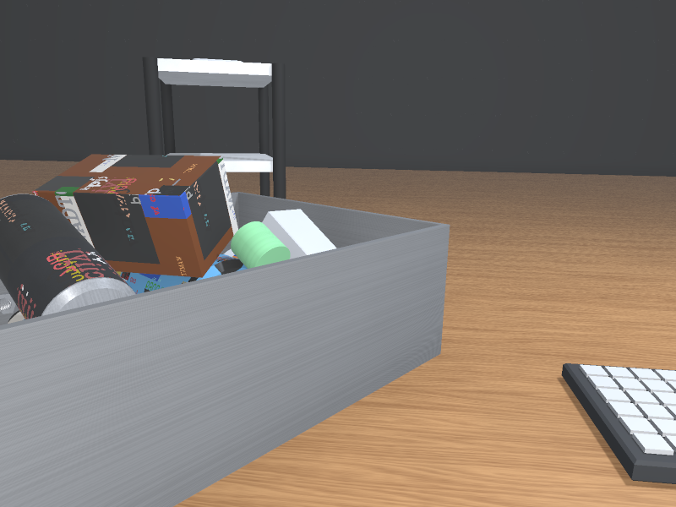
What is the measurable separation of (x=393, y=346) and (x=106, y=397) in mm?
226

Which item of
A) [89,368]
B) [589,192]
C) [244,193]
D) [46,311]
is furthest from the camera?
[589,192]

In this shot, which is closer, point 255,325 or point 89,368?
point 89,368

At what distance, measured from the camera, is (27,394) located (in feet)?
0.674

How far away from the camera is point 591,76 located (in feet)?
8.011

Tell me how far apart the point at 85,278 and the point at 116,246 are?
136mm

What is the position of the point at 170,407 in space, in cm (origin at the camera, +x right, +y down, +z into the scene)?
(-8.6, 7.9, 25.7)

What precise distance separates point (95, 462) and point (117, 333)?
6.1 cm

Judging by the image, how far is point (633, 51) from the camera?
94.38 inches

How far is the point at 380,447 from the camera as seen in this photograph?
1.059ft

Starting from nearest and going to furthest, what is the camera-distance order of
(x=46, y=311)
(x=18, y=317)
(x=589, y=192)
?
(x=46, y=311) → (x=18, y=317) → (x=589, y=192)

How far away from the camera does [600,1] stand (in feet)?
7.750

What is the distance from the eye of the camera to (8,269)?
290mm

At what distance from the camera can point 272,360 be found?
0.304 metres

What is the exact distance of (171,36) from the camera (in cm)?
259.8

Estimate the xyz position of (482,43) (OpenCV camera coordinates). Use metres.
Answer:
(0.704, -1.025, 2.456)

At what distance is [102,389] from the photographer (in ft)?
0.750

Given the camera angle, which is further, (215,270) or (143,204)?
(215,270)

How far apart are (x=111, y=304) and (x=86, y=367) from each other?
29 mm

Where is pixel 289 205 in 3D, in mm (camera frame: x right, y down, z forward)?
(-54, -53, 561)

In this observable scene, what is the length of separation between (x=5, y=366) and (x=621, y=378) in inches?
15.64

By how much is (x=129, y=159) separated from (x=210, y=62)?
32.5 centimetres

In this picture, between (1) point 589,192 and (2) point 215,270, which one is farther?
(1) point 589,192
